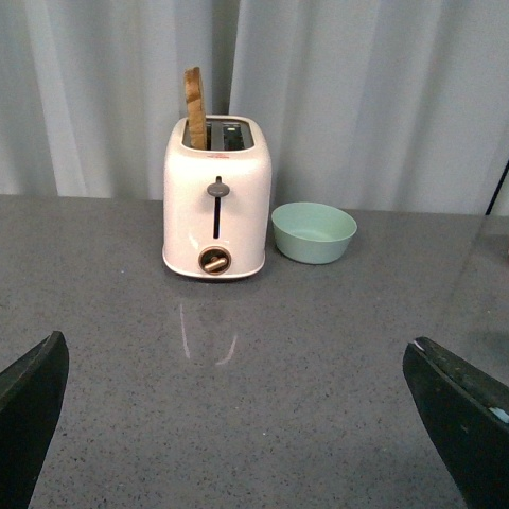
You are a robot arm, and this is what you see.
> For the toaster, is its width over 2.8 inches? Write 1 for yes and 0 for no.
1
